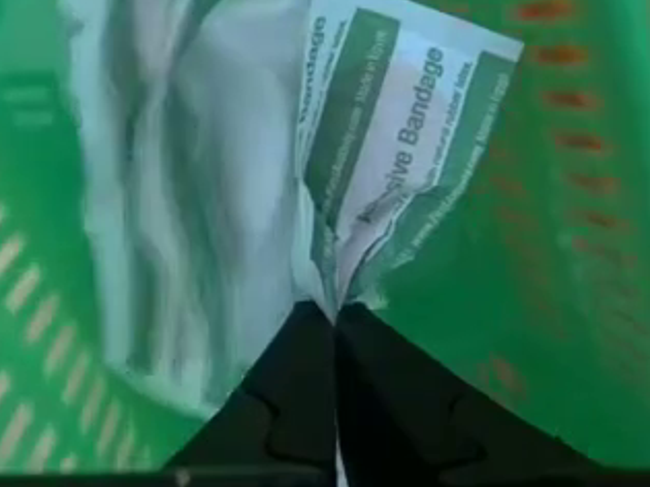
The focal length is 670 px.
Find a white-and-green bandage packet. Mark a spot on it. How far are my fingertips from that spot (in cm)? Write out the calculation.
Where the fingertips would meet: at (325, 325), depth ≈ 11.0 cm
White-and-green bandage packet: at (393, 141), depth ≈ 10.9 cm
Forward = object depth − fingertip depth = 10.9 − 11.0 = -0.1 cm
Right of the fingertips ≈ 1.1 cm
Down from the fingertips ≈ -3.0 cm
Straight-line distance = √(forward² + right² + down²) = √((-0.1)² + 1.1² + (-3.0)²) = 3.2 cm
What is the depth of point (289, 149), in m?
0.114
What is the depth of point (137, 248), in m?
0.131
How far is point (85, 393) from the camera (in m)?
0.132
